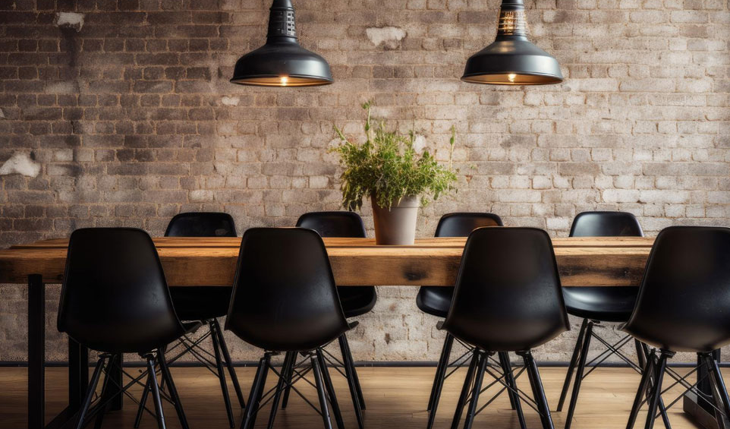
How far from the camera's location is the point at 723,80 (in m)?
4.42

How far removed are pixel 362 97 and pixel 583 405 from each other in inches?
91.5

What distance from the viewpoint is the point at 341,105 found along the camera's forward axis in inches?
179

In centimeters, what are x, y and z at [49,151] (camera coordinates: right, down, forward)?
(-206, -41, 459)

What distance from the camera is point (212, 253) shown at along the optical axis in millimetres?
2926

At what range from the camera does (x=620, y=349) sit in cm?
450

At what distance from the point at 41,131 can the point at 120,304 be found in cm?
235

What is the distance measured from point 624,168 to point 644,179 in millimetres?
147

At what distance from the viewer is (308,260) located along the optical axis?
266cm

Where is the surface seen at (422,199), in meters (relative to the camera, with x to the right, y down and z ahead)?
(0.27, -0.07, 3.18)

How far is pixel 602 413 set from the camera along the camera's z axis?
11.4ft

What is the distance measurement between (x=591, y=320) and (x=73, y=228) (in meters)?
3.32

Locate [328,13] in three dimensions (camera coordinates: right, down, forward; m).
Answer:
(-0.23, -1.31, 4.53)

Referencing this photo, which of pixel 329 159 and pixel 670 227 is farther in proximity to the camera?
pixel 329 159

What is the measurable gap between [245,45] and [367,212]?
135 cm

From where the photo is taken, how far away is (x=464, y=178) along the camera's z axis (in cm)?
451

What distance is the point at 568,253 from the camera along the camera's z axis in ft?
9.23

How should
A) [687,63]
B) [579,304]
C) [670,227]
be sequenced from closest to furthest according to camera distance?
[670,227] → [579,304] → [687,63]

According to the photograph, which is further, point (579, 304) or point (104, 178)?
point (104, 178)

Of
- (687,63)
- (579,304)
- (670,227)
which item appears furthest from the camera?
(687,63)

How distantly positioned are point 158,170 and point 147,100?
463 millimetres

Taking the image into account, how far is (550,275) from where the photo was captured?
8.66 ft

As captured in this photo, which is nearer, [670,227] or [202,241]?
[670,227]
